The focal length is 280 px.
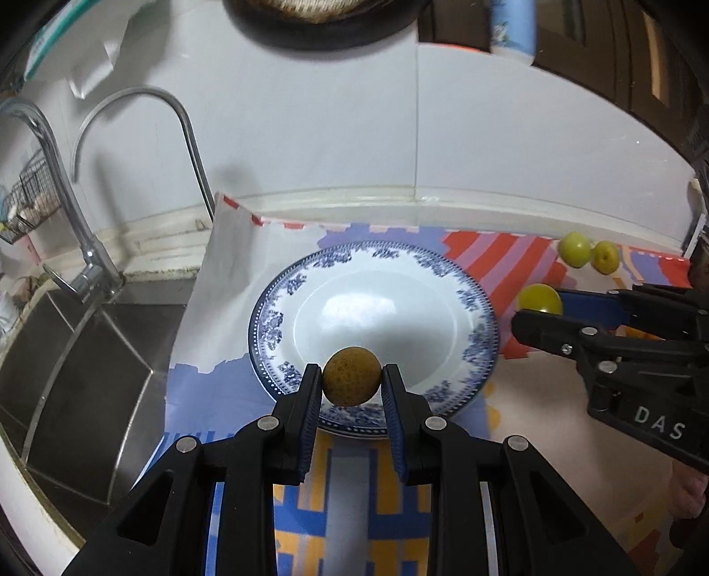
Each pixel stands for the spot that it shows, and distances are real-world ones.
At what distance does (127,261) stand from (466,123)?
0.570 m

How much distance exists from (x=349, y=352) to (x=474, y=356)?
0.423ft

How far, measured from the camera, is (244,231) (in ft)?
0.969

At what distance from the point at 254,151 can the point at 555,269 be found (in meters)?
0.411

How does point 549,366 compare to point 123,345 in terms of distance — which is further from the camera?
point 123,345

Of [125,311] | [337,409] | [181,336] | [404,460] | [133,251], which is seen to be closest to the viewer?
[404,460]

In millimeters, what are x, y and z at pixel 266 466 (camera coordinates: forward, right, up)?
(60, -24, -48)

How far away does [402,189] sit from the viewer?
32.8 cm

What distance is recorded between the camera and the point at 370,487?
14.0 centimetres

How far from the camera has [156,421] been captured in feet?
0.648

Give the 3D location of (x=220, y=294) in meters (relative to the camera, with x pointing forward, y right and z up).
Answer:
(0.262, -0.139, -0.005)

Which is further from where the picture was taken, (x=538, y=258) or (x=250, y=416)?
(x=538, y=258)

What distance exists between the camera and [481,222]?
33.1 centimetres

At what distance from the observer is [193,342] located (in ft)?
0.775

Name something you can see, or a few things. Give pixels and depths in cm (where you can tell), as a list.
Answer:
- plate (482, 311): 23.1 cm
- sink (86, 338)
- cloth (229, 267): 27.2 cm

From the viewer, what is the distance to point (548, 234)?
0.327 metres

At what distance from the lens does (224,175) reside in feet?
1.046

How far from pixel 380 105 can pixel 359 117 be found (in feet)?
0.092
